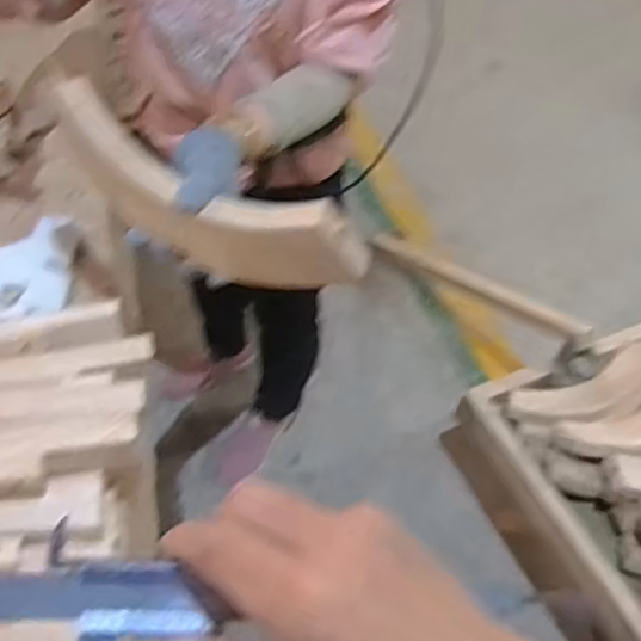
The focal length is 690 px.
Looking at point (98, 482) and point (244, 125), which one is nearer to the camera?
point (98, 482)

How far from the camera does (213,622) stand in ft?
0.895

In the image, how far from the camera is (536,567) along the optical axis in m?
1.442

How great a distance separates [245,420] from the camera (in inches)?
59.59

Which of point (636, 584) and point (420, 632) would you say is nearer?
point (420, 632)

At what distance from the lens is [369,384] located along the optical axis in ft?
5.595

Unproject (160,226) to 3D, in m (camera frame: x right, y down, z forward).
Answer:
(-0.138, -0.082, 0.579)

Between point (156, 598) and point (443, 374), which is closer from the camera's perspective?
point (156, 598)

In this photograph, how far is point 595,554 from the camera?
1.267 metres

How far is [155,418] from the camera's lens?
1.611 meters

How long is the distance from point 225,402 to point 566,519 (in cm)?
73.4

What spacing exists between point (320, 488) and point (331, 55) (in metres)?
1.032

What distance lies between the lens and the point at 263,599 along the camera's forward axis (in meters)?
0.227

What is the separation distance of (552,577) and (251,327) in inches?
29.20

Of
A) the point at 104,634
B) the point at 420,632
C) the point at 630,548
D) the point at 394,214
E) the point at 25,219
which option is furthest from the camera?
the point at 394,214

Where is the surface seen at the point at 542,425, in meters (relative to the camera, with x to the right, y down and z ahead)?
(0.392, 0.182, 1.338)

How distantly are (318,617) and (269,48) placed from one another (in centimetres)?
66.9

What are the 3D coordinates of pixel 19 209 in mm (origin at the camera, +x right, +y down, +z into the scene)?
(-395, -145, 855)

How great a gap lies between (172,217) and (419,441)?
1.164m

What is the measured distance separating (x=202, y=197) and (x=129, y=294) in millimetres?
349

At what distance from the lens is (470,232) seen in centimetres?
212.7

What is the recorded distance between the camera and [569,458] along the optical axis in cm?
130.4

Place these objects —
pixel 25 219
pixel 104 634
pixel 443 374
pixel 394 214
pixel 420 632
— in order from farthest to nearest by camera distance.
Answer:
pixel 394 214 → pixel 443 374 → pixel 25 219 → pixel 104 634 → pixel 420 632
